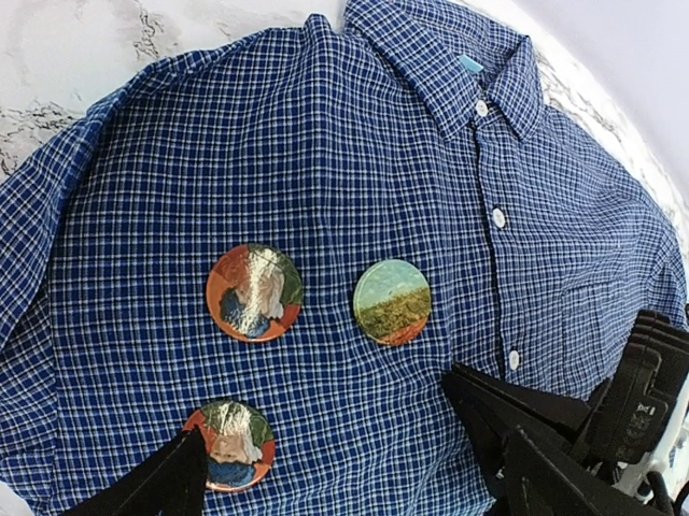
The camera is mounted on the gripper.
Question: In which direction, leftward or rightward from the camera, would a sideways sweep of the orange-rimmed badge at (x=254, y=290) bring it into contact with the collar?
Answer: Rightward

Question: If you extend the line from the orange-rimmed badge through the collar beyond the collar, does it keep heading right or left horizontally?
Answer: Right

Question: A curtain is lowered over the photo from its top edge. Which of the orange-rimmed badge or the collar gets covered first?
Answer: The collar

